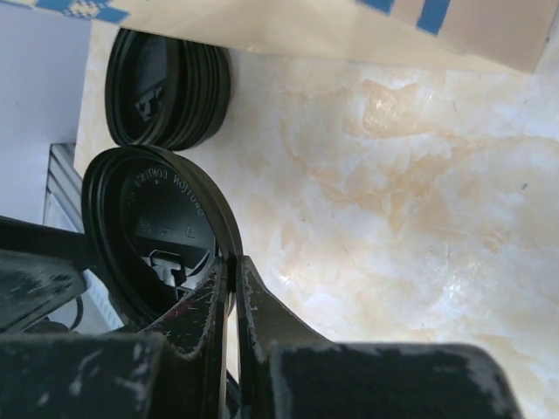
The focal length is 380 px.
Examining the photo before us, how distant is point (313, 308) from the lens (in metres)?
0.250

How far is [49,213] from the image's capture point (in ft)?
1.714

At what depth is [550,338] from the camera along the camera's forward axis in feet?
0.560

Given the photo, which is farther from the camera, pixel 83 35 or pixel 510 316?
pixel 83 35

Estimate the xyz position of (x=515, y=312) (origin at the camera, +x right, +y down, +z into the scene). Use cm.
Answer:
(10.5, 4.6, 17.8)

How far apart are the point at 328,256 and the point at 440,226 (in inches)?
2.68

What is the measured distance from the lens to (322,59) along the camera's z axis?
0.216 meters

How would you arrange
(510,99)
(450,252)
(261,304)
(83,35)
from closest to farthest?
(261,304)
(510,99)
(450,252)
(83,35)

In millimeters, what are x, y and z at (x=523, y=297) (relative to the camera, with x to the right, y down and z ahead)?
(106, 39, 175)

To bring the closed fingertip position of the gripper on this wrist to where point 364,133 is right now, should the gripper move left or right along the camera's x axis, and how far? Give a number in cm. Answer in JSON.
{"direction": "right", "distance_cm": 6.3}

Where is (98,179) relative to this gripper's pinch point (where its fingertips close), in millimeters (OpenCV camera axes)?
(-67, -36, 23)

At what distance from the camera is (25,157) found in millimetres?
466

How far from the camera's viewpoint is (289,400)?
0.030m

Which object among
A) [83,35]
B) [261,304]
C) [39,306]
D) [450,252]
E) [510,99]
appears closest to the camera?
[261,304]

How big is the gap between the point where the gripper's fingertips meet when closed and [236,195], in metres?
0.134

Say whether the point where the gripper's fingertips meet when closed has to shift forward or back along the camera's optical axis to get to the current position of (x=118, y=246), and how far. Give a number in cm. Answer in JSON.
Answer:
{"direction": "forward", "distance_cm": 3.5}

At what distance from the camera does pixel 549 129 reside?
160mm

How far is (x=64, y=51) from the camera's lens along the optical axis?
16.63 inches

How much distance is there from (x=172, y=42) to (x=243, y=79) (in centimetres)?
5.4

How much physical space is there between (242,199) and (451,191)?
140 millimetres

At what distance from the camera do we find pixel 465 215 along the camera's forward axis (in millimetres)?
184

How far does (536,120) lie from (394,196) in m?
0.067

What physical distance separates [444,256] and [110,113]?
0.793 feet

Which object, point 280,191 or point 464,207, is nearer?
point 464,207

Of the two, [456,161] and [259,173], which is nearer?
[456,161]

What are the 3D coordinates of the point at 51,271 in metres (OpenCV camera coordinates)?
(-0.087, 0.024, 0.136)

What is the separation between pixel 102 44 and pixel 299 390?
418mm
